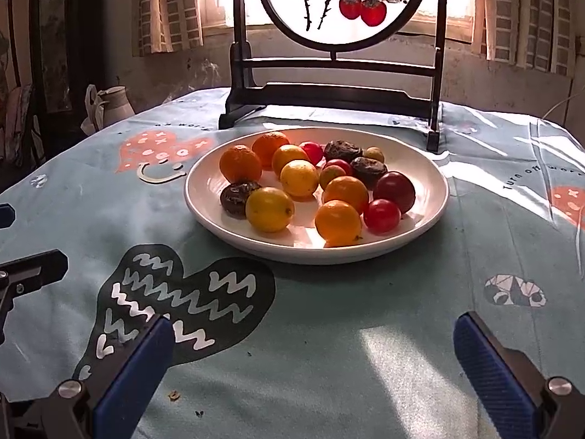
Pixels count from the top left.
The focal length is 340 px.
The small yellow fruit seen at (267, 207) and the cloth seen at (331, 408): which of them is farther from the lens?
A. the small yellow fruit
B. the cloth
Answer: A
Give me the width of the small yellow fruit seen at (267, 207), please.
A. 24 millimeters
B. 40 millimeters
C. 9 millimeters
D. 14 millimeters
Answer: B
